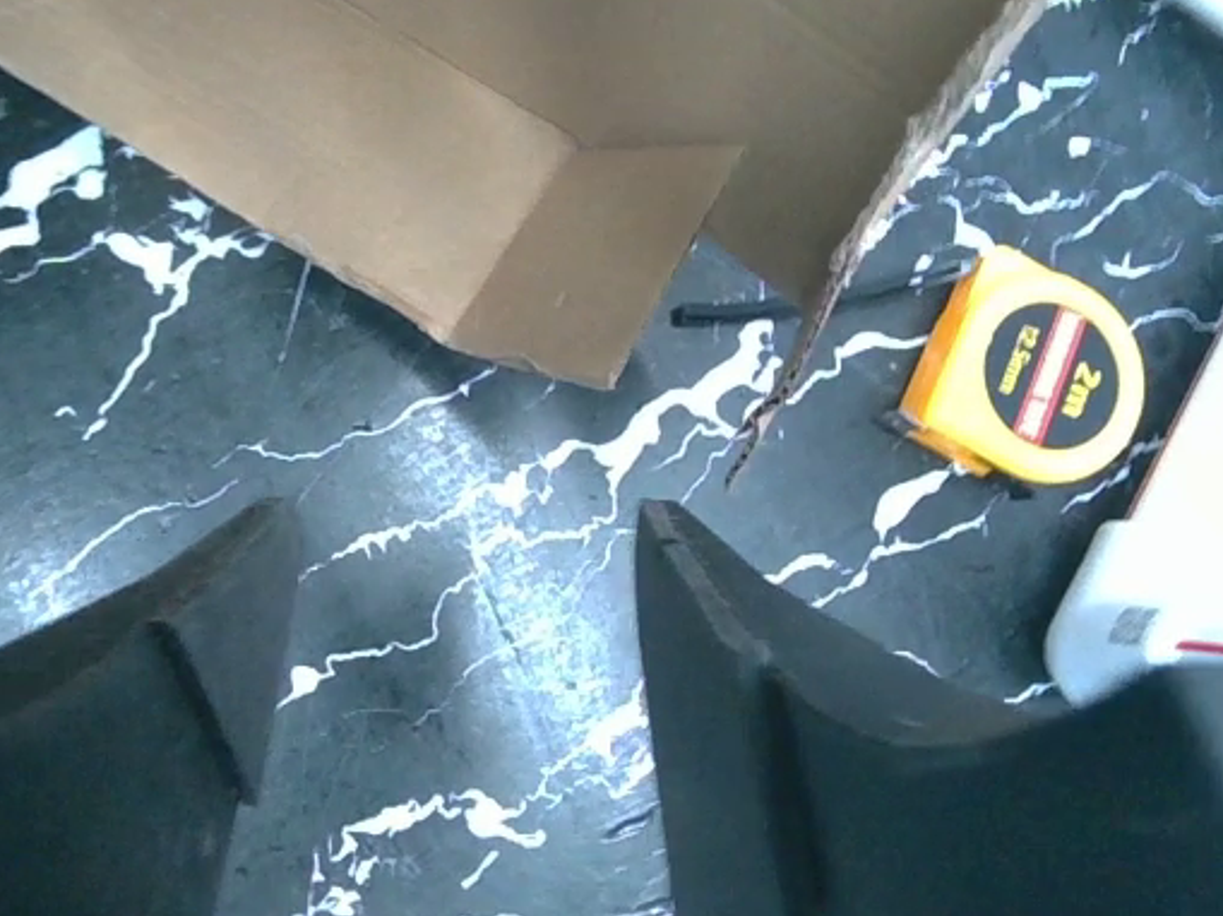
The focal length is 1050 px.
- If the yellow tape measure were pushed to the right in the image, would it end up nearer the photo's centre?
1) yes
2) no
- 2
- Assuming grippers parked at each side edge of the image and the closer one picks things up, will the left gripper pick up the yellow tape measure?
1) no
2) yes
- 1
